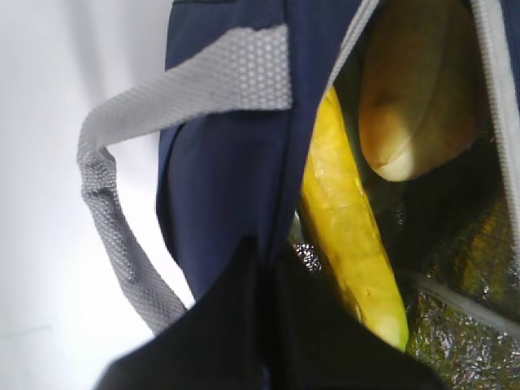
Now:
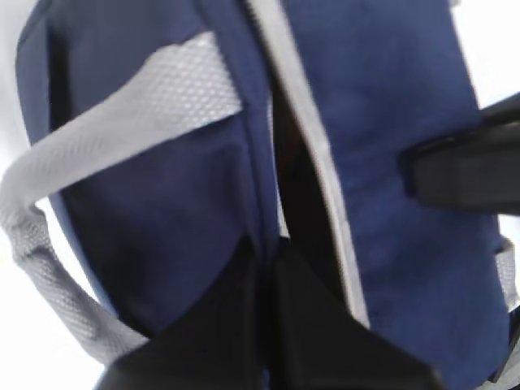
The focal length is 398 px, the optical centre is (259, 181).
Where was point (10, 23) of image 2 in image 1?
out of view
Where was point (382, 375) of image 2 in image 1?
on the gripper
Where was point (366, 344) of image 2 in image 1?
on the gripper
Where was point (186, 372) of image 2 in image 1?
on the gripper
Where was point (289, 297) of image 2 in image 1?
on the gripper
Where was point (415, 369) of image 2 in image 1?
on the gripper
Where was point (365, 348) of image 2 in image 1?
on the gripper
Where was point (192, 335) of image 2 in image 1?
on the gripper
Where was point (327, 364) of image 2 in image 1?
on the gripper
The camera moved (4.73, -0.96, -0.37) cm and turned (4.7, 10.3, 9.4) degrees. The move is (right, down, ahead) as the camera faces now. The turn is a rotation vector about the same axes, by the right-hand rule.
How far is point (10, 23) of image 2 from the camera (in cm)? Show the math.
In image 1: out of view, so can't triangulate
Depth ~ 28.3 cm
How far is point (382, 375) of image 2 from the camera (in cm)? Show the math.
In image 1: it moves with the camera, so can't triangulate
Depth ~ 5.5 cm
